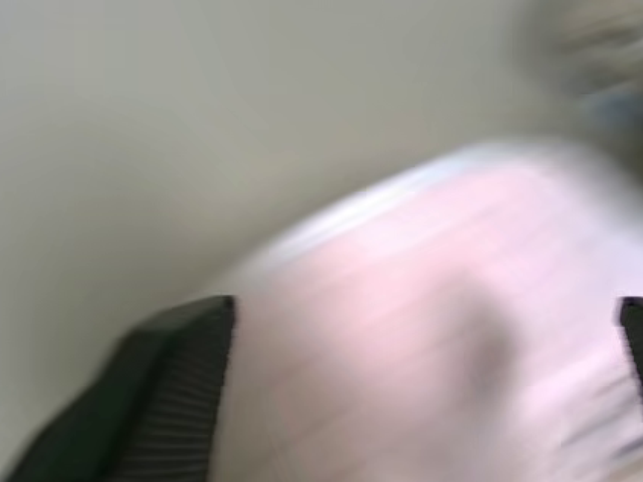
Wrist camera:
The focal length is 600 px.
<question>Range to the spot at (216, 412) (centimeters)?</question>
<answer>About 9.1 centimeters.</answer>
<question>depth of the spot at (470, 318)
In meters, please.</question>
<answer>It's roughly 0.118 meters from the lens.</answer>
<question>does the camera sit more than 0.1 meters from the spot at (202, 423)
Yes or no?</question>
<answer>no</answer>
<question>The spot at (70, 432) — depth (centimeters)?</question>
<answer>Around 6.4 centimeters.</answer>
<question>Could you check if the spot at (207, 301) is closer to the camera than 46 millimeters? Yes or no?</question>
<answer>no</answer>
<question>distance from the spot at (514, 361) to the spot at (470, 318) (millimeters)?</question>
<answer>roughly 15 millimeters</answer>
